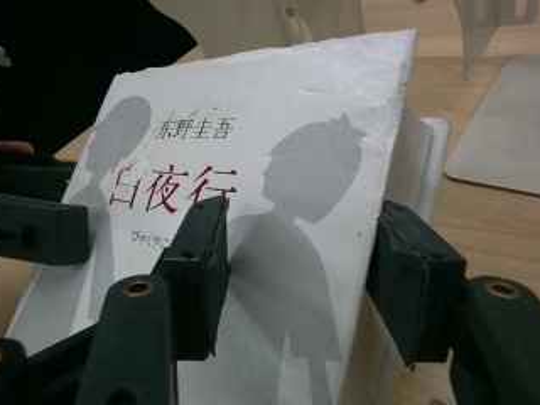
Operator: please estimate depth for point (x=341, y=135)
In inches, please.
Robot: 3.7 in
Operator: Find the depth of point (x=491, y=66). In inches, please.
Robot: 10.8 in
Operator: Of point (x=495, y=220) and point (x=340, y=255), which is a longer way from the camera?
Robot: Point (x=495, y=220)
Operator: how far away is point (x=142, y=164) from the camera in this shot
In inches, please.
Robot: 5.7 in
